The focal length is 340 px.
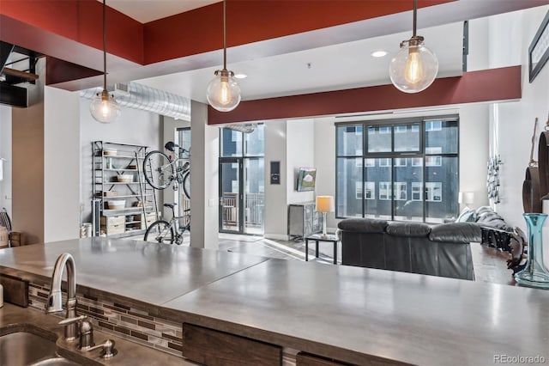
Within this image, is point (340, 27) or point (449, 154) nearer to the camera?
point (340, 27)

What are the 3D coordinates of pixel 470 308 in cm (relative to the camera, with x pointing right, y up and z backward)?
(69, -44, -118)

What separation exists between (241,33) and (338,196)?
7.70m

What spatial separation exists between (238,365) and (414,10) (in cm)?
165

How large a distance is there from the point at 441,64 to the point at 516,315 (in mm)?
3372

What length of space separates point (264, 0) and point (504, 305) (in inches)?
89.0

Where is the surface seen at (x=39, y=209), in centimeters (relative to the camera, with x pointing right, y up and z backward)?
(-245, -27, -352)

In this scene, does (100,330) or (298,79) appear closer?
(100,330)

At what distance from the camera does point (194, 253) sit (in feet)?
6.90

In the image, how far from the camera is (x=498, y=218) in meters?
4.50

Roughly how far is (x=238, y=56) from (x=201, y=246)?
3845 mm

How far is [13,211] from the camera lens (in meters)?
3.66

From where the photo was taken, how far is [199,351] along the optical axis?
3.87 feet

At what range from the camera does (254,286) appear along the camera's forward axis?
1.45 m

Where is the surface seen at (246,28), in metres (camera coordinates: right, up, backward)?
(-0.20, 1.12, -2.45)

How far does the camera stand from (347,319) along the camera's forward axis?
43.5 inches

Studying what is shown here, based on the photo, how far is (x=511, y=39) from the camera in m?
4.20

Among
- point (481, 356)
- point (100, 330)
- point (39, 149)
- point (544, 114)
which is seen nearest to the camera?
point (481, 356)

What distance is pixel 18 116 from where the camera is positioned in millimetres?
3680

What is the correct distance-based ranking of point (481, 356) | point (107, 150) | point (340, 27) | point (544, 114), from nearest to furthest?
point (481, 356) < point (340, 27) < point (544, 114) < point (107, 150)

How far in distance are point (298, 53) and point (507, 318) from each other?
301cm

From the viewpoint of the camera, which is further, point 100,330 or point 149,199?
point 149,199

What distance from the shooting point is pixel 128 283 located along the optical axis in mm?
1488
